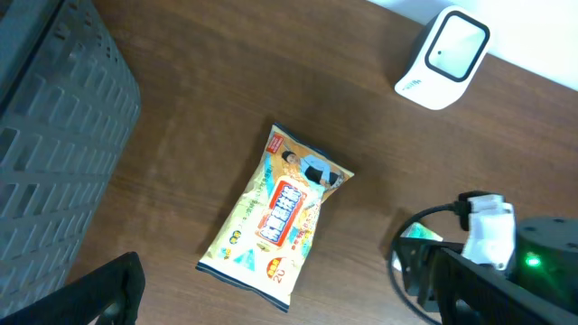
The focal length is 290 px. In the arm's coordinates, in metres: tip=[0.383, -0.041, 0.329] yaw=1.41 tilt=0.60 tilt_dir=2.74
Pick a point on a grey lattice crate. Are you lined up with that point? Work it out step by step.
Grey lattice crate: at (70, 100)
Going straight down, the gripper lands at: (251, 215)
Error right in the image ≈ -0.150 m
Error up in the image ≈ 0.098 m
Image right, in the arm's axes = (cos(yaw), sin(yaw)) = (cos(1.41), sin(1.41)) = (0.160, 0.987)
Image up, in the arm's axes = (-sin(yaw), cos(yaw)) = (-0.987, 0.160)
Move = error right × image right + error up × image up = -0.150 × (0.160, 0.987) + 0.098 × (-0.987, 0.160) = (-0.121, -0.132) m
Target = tip + move = (0.383, -0.041) + (-0.121, -0.132) = (0.262, -0.173) m
Length of the move = √((-0.121)² + (-0.132)²) = 0.179 m
Lined up (within 0.02 m)? 0.179 ≥ 0.02, so no
